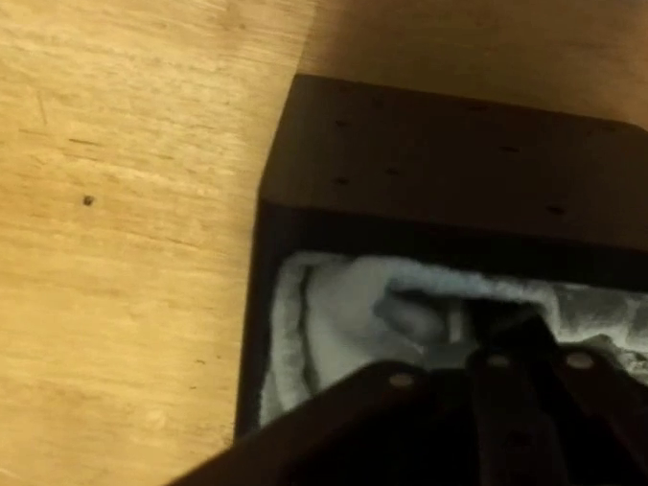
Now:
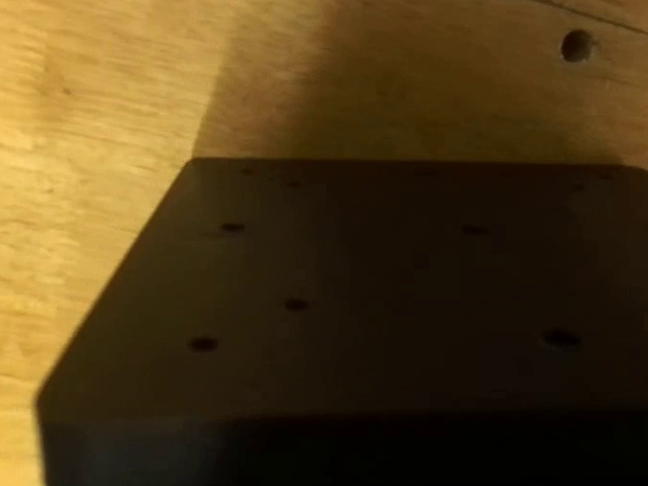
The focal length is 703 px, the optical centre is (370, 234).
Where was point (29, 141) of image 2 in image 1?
[213, 65]
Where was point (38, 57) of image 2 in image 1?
[222, 0]
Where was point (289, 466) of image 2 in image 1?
on the gripper
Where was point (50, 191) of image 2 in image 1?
[227, 103]
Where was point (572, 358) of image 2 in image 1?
on the gripper
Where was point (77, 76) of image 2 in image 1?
[250, 14]
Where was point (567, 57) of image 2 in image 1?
out of view
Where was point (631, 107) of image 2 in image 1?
out of view
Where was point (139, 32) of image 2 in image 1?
out of view
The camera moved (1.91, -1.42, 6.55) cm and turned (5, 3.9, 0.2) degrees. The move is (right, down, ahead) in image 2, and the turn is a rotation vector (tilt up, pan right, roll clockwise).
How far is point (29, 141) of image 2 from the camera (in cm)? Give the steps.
Match in image 1: (213, 65)
Lens distortion: small
Corrected for the turn = (213, 65) rotated by (-5, -3.9, -0.2) degrees = (165, 127)
Disparity in x = 165 - 29 = 136 px
Pixels from centre = 165 - 370 = -205 px
Depth = (focal length * move right - pixels from centre * move ahead) / disparity = (703 * 1.91 - (-205) * 6.55) / 136 = (1342.73 - (-1342.75)) / 136 = 2685.48 / 136 = 19.7 cm
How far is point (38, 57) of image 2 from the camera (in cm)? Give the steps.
Match in image 1: (222, 0)
Lens distortion: small
Corrected for the turn = (222, 0) rotated by (-5, -3.9, -0.2) degrees = (175, 64)
Disparity in x = 175 - 38 = 137 px
Pixels from centre = 175 - 370 = -195 px
Depth = (focal length * move right - pixels from centre * move ahead) / disparity = (703 * 1.91 - (-195) * 6.55) / 137 = (1342.73 - (-1277.25)) / 137 = 2619.98 / 137 = 19.1 cm
